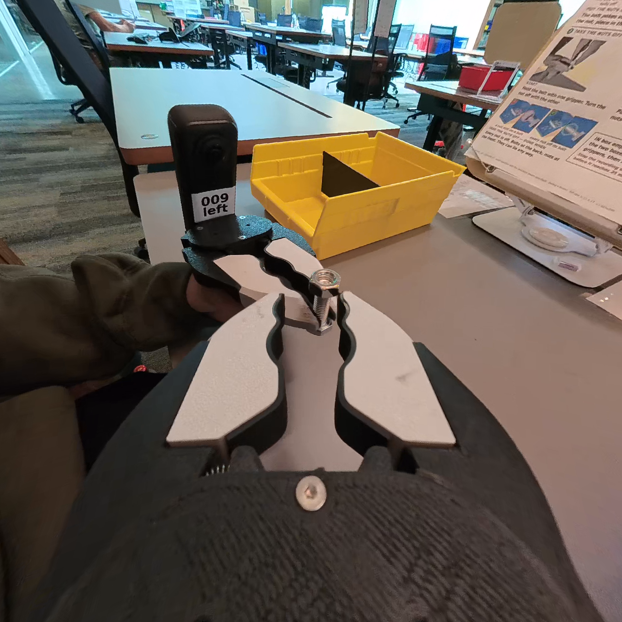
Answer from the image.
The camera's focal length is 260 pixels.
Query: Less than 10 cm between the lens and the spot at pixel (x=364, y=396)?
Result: Yes
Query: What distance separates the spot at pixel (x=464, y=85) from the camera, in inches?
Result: Roughly 72.5 in
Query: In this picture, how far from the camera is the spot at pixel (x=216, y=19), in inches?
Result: Roughly 171.2 in
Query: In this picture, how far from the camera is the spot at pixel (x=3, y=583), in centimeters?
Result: Roughly 14.3 cm
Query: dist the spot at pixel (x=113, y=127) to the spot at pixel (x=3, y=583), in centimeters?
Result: Roughly 112.8 cm
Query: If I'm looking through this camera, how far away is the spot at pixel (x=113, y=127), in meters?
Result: Roughly 0.846 m
